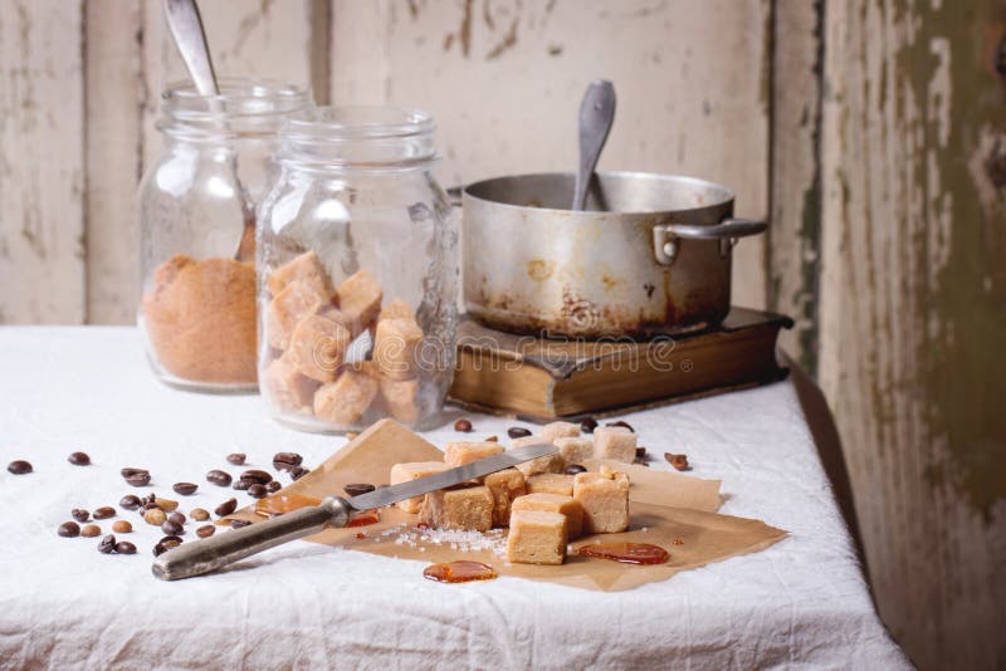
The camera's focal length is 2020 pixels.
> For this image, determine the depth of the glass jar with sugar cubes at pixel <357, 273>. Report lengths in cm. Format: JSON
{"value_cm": 107.2}
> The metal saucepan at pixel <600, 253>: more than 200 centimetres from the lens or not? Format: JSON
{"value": false}
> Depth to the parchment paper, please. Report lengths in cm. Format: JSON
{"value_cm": 95.7}
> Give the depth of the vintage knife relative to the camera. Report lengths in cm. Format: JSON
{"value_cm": 89.8}
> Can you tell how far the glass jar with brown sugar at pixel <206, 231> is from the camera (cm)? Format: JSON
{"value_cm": 115.3}
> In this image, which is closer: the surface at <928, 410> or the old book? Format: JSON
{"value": "old book"}
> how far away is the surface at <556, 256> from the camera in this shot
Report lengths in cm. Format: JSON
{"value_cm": 111.9}
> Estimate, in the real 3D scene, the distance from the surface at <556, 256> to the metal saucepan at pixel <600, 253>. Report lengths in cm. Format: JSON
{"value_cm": 2.5}
